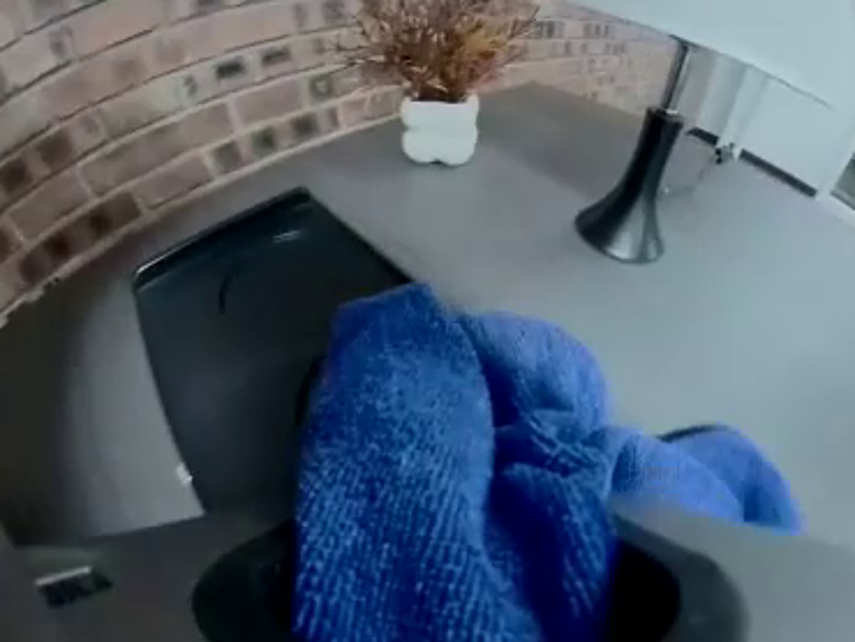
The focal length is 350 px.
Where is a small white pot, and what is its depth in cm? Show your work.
Position in the image: (440, 130)
Endpoints: (438, 102), (442, 162)
Apparent span = sqrt((442 - 438)^2 + (162 - 102)^2) = 60 px
Physical span: about 7.2 cm
Distance = focal length * physical span / apparent span = 350 * 7.2 / 60 = 42.0 cm
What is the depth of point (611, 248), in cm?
32.3
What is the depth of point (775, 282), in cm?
31.4
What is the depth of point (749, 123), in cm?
217.4
